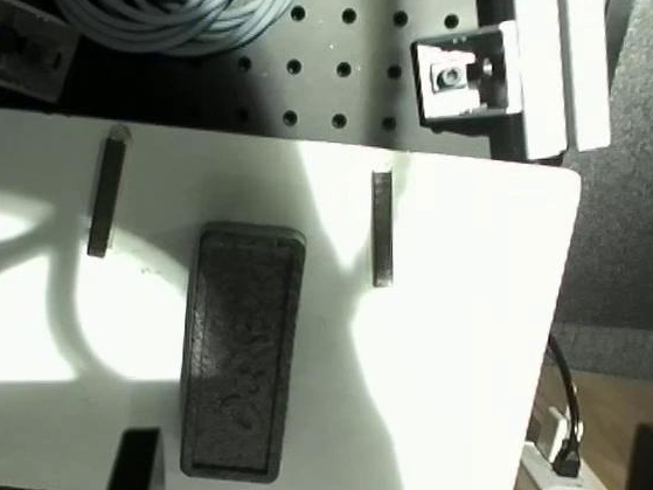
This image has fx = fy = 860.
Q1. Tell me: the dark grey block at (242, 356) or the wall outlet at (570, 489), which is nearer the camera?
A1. dark grey block

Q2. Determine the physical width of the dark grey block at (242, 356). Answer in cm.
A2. 5.5

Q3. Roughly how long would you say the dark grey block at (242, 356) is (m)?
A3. 0.133

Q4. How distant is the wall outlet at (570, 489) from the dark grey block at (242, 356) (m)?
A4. 0.662

